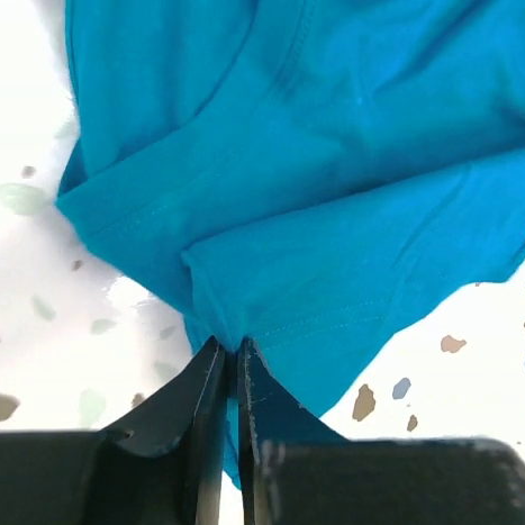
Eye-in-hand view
**how much further forward from the jaw tips to the teal cloth located at (300,168)
[A] 59 millimetres [B] 87 millimetres**
[B]

**What is the lateral distance, with direction, from the gripper tips to the teal cloth located at (300,168)?
[A] 29 millimetres to the right [B] 29 millimetres to the left**
[A]

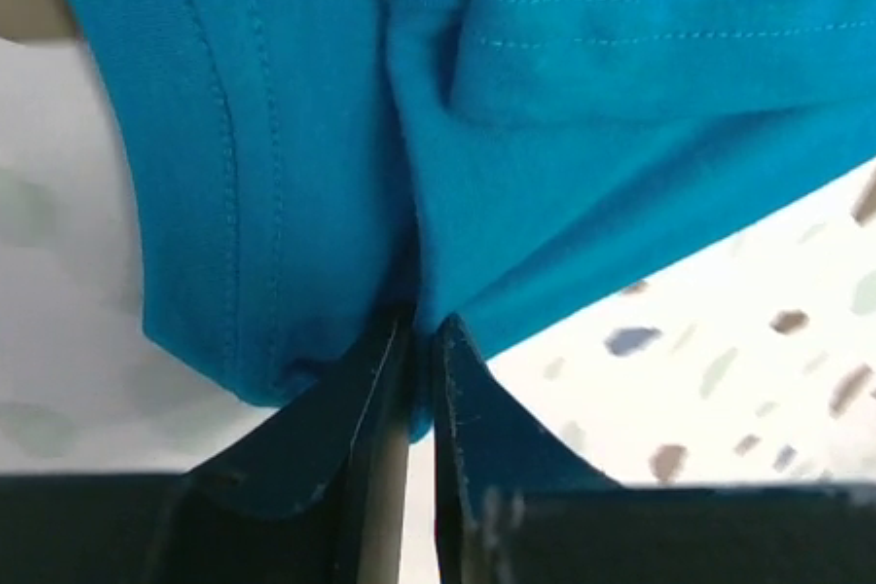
**how much further forward from the jaw tips to the teal cloth located at (474,18)
No need to be exact.**
26 millimetres.

**What is the lateral distance, with direction, from the gripper tips to the teal cloth located at (474,18)? No need to be exact.**
10 millimetres to the right.

